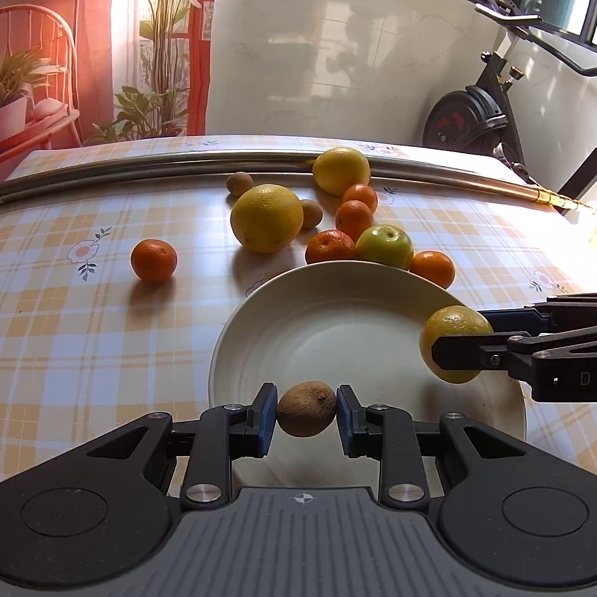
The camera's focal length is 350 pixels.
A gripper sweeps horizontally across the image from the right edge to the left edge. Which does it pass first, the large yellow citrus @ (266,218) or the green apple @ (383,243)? the green apple
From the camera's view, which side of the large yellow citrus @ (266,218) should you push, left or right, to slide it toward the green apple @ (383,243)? left
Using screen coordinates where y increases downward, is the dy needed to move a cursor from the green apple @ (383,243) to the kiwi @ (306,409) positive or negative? positive
